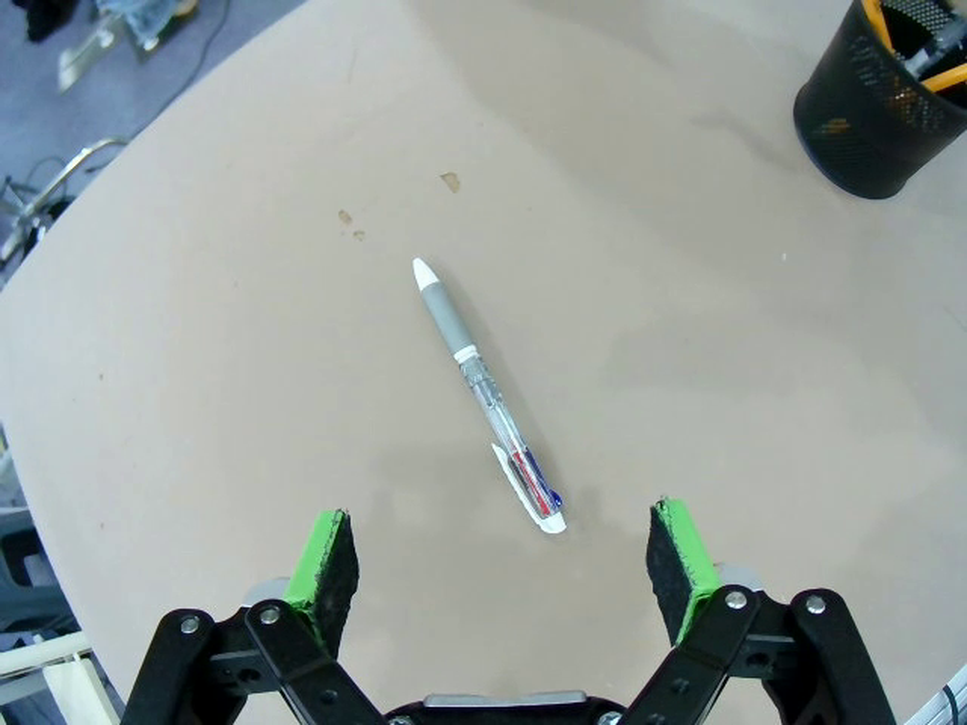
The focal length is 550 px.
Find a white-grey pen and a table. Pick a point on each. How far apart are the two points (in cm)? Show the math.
White-grey pen: pixel (481, 394), depth ≈ 24.2 cm
Table: pixel (227, 301), depth ≈ 27.5 cm
Offset in the image plane ≈ 14.7 cm
Depth offset = 27.5 - 24.2 = 3.3 cm
Straight-line distance = √(offset in the image plane² + depth offset²) = √(14.7² + 3.3²) = 15.1 cm
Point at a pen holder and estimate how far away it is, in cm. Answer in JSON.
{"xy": [881, 98], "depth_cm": 16.5}
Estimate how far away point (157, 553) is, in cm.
26.6
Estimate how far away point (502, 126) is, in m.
0.264
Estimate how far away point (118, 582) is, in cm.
26.8
